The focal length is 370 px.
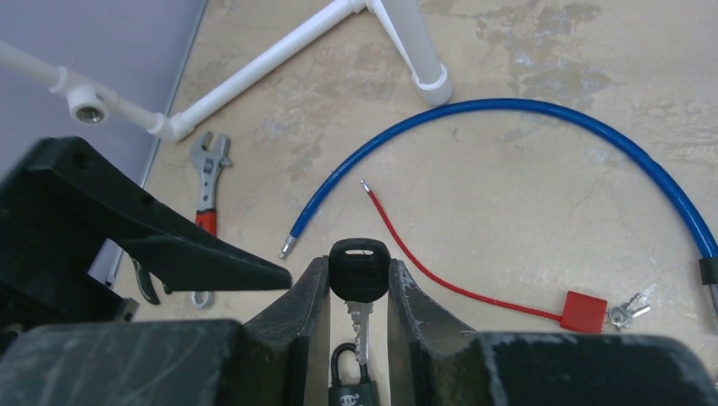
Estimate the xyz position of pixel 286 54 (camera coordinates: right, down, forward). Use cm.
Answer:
(-11.2, -21.7, 51.6)

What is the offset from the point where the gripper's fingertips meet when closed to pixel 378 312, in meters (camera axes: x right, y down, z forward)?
(0.015, 0.087, 0.252)

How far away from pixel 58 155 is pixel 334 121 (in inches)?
13.94

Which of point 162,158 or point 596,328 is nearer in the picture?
point 596,328

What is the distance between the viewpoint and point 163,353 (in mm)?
31

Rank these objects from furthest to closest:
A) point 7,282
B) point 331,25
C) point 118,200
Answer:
point 331,25 → point 118,200 → point 7,282

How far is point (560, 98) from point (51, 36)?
0.67 meters

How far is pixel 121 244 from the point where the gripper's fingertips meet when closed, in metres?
0.12

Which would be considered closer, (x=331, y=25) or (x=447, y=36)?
(x=447, y=36)

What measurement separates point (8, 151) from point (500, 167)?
0.63m

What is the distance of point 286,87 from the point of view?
524mm

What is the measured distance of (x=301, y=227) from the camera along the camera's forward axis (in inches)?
17.85

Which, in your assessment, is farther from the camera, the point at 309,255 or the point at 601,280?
the point at 309,255

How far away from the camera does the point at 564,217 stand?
0.35 metres

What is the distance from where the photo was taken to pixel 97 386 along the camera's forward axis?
2.9cm

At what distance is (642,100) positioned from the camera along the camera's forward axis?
13.77 inches

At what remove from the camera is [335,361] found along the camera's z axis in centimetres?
39.4

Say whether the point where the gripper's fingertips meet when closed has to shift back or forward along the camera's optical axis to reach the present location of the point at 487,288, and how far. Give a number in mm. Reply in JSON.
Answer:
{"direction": "forward", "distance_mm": 216}

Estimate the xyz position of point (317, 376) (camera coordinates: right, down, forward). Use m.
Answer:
(-0.012, 0.041, 0.089)

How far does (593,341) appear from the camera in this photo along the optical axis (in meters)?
0.03

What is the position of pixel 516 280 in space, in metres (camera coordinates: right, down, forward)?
(0.147, 0.070, 0.356)

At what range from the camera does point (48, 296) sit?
0.490ft

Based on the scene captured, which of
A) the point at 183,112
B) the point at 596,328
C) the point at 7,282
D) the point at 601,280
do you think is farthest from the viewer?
the point at 183,112

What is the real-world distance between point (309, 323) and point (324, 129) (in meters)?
0.42

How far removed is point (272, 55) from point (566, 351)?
55.3 cm

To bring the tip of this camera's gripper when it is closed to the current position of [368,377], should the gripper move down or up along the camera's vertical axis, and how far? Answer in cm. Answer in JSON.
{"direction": "down", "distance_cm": 14.8}

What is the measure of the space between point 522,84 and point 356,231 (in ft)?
0.81
